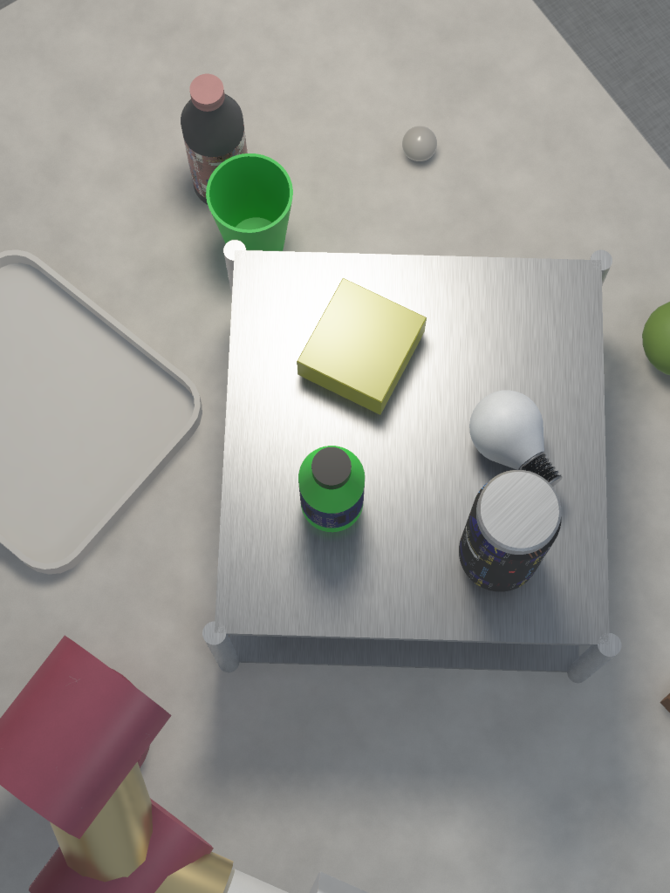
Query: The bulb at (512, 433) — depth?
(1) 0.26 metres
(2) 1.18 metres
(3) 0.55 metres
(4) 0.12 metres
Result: 2
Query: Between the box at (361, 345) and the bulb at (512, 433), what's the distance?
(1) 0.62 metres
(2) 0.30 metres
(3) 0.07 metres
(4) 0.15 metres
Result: 4
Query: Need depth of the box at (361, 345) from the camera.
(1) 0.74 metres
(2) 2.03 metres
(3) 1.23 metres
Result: 3
